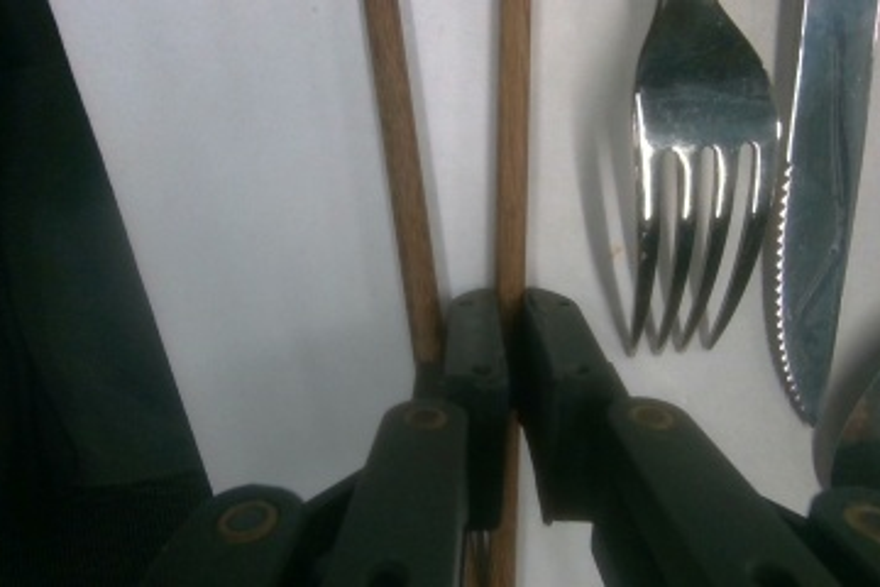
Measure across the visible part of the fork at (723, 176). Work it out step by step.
Physical size ≈ 2.3 cm
Endpoints: (640, 175), (772, 177)
Size in pixels = √((772 - 640)² + (177 - 175)²) = 132 px
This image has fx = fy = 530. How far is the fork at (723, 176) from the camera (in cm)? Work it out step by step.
Depth = focal length · physical size / size in pixels = 530 · 2.3 / 132 = 9.2 cm
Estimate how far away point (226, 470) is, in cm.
11.3
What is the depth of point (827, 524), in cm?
5.4
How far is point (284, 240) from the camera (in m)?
0.10
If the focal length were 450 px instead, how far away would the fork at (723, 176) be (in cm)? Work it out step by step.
Depth = focal length · physical size / size in pixels = 450 · 2.3 / 132 = 7.8 cm
